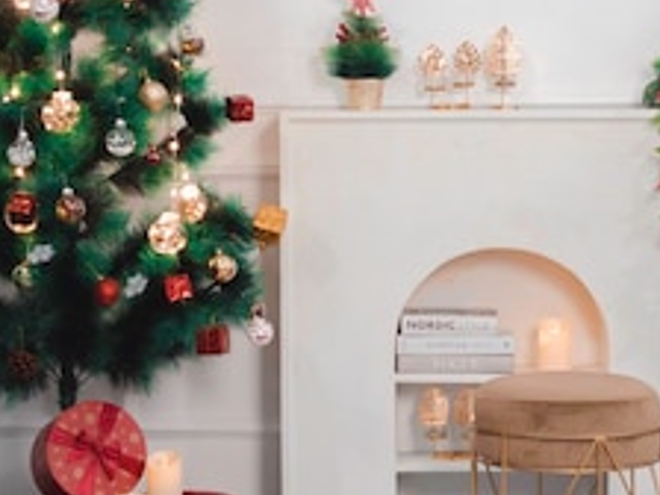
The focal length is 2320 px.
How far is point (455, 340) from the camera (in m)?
5.559
